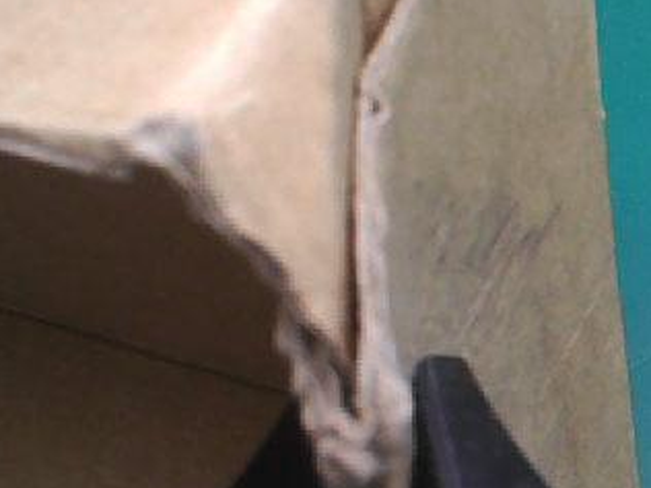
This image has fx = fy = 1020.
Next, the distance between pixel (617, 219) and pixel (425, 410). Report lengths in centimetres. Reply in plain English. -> The direct distance between pixel (617, 219) and pixel (425, 410) works out to 19.7 centimetres.
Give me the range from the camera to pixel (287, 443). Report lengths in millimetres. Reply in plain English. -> Relative to the camera, pixel (287, 443) sits at a depth of 98 millimetres.
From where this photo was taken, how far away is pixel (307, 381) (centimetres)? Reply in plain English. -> Looking through the camera, pixel (307, 381) is about 8.4 centimetres away.
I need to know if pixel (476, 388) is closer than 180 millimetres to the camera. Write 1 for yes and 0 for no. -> 1
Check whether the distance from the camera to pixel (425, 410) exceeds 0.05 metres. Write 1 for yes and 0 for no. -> 1
